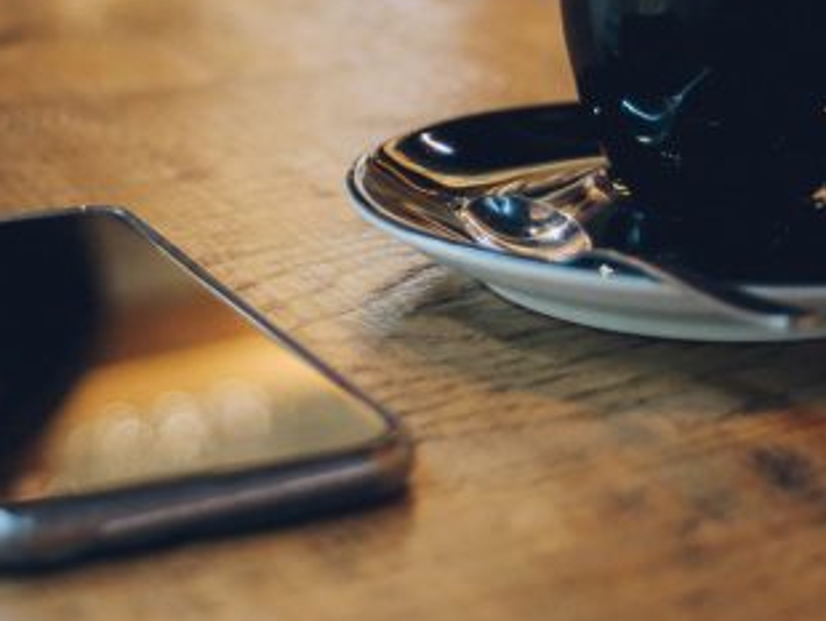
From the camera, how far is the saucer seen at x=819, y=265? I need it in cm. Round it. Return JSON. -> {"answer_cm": 55}
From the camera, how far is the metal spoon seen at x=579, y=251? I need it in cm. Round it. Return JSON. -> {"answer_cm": 55}
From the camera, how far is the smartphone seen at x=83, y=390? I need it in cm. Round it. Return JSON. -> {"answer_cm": 50}
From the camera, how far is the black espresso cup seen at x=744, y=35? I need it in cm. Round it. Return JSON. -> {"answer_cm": 56}
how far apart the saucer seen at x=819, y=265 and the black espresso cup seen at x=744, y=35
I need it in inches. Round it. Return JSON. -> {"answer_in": 2}
